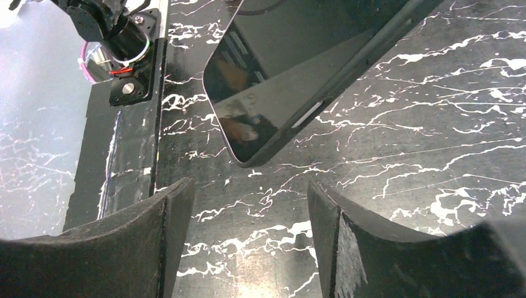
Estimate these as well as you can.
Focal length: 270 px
- How far do the arm's fingertips sit from the phone seen at <291, 63>?
Options: 20 centimetres | 10 centimetres | 7 centimetres | 14 centimetres
- 7 centimetres
